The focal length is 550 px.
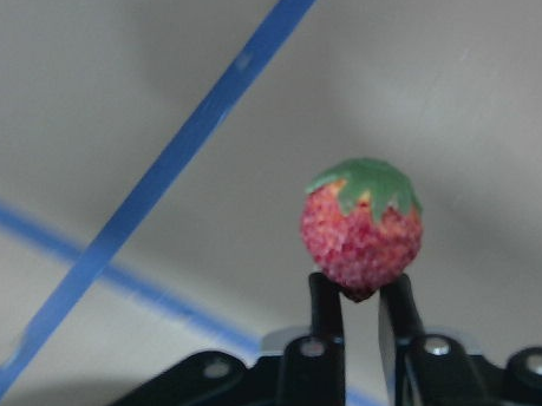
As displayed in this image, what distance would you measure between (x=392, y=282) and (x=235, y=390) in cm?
5.6

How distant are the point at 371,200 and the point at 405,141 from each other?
0.271 ft

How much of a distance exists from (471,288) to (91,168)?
0.519 ft

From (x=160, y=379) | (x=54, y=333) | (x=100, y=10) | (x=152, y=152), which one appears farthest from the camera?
(x=54, y=333)

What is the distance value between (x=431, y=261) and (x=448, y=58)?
0.08 metres

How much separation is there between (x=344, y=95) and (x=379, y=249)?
81 millimetres

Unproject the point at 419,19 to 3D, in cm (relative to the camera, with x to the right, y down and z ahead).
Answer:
(5.0, -6.2, 17.9)

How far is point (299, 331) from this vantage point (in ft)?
0.41

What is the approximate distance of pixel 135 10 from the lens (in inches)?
6.69

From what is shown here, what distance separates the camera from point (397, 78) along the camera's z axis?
0.613 ft

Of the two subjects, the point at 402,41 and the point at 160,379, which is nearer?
the point at 160,379

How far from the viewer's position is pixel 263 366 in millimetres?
115

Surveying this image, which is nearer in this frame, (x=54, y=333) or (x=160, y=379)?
(x=160, y=379)

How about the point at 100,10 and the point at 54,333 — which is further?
the point at 54,333

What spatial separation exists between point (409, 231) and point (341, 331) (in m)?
0.03

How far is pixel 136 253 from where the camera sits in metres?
0.21

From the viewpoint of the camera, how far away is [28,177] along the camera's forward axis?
19.0 centimetres

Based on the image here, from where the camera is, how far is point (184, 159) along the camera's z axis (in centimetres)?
19.3

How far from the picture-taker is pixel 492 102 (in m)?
0.19

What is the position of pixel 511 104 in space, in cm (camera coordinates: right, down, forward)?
(8.9, -3.6, 19.5)

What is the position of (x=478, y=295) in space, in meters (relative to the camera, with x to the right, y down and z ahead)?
(0.089, 0.040, 0.233)

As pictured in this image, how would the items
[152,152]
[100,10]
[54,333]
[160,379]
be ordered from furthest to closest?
[54,333] > [152,152] > [100,10] > [160,379]

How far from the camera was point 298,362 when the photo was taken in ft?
0.35
